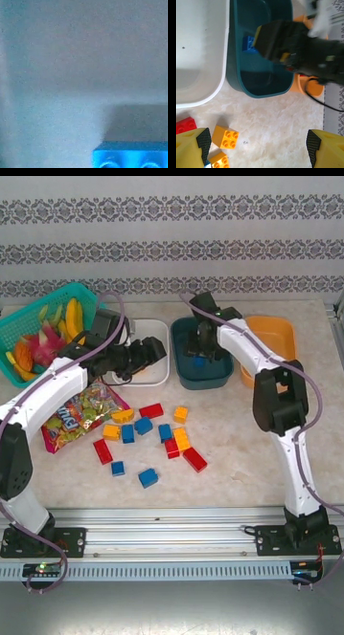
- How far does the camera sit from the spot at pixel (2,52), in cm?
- 14.8 cm
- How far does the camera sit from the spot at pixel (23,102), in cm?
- 14.6 cm
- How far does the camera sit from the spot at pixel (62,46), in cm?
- 14.1 cm
